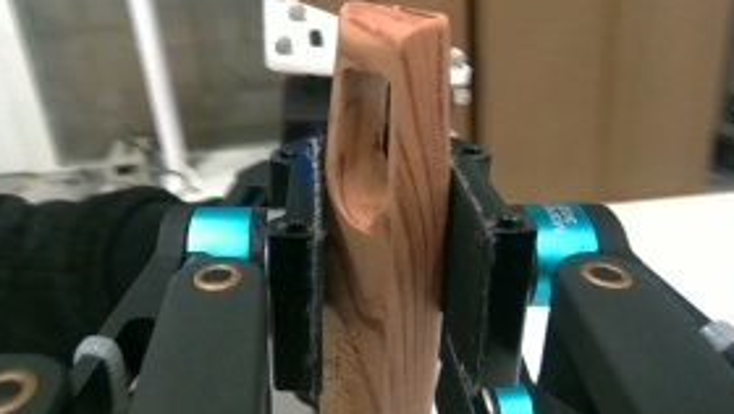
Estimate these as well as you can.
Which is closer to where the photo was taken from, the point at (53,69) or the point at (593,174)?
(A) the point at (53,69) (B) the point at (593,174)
B
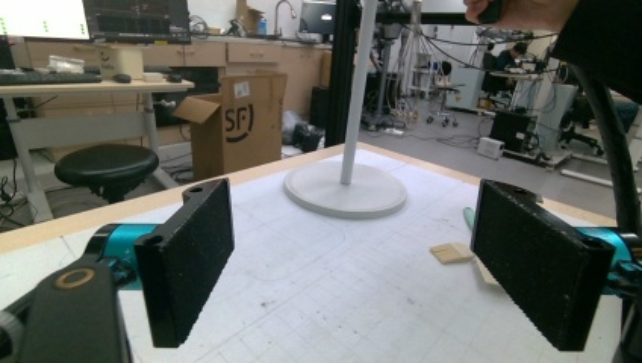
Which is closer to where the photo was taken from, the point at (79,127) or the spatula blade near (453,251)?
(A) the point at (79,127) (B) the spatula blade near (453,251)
B
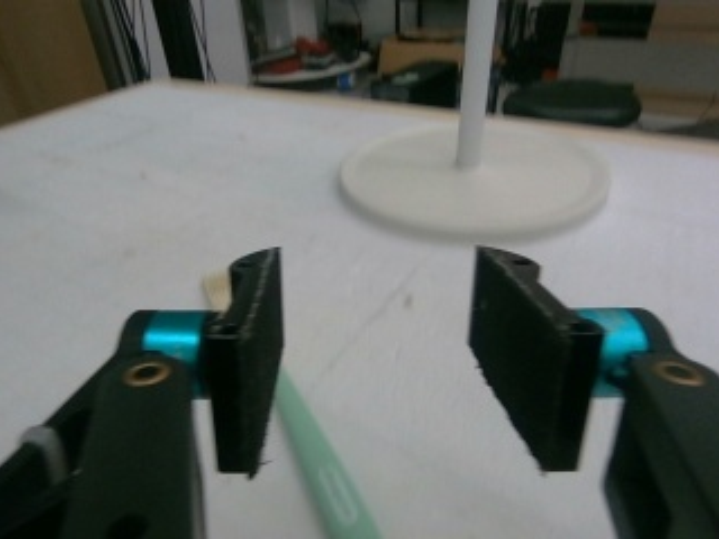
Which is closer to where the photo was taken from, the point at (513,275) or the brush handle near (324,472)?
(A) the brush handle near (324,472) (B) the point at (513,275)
B
